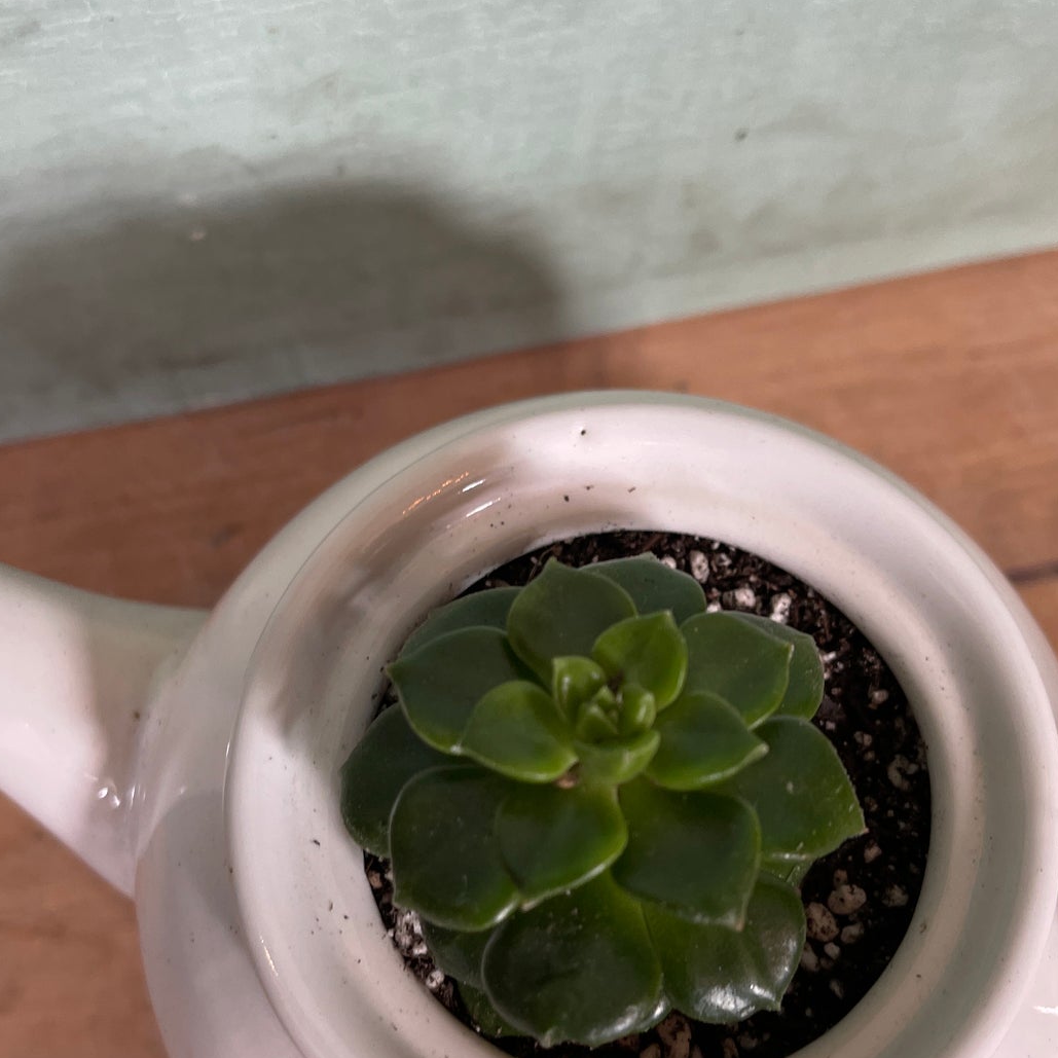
Prompt: From the camera, how far is the plant center rosette? Give it in inches.
Response: 9.4

Prompt: If you stretched a string from the spot at pixel (x=550, y=431) straight to the plant center rosette at pixel (x=602, y=799), how long would it be? Give it in inches.
Response: 2.7

Prompt: Please report the distance between the lens and the spot at pixel (x=427, y=8). Give it in inches.
Response: 14.0

